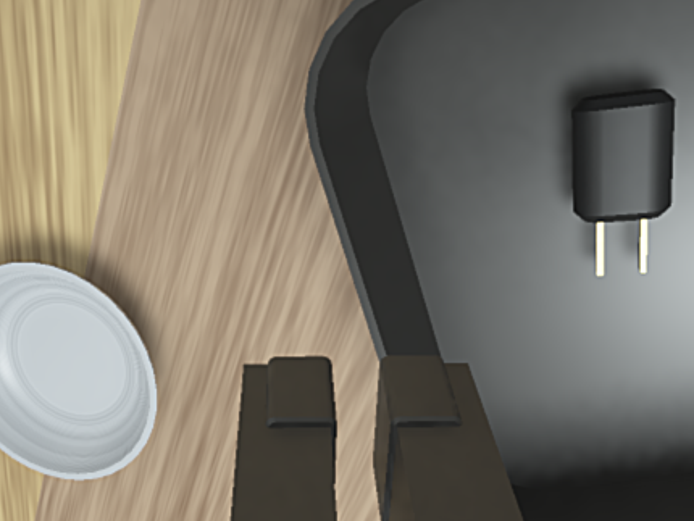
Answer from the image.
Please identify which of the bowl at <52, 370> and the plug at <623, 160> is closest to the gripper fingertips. The plug.
